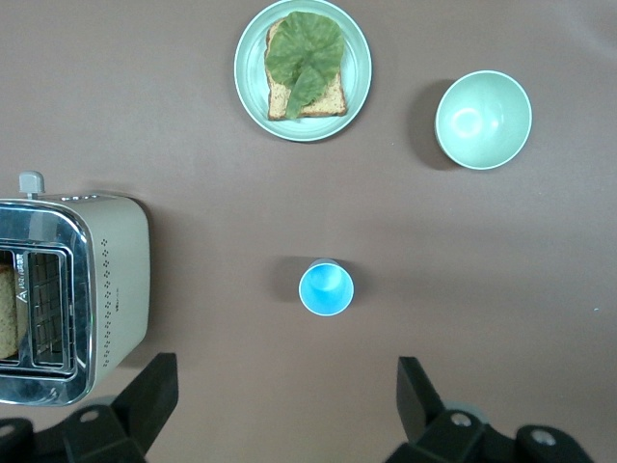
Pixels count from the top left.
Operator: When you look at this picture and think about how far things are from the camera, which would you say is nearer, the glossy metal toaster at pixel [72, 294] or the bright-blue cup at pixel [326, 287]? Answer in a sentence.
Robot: The nearer one is the glossy metal toaster.
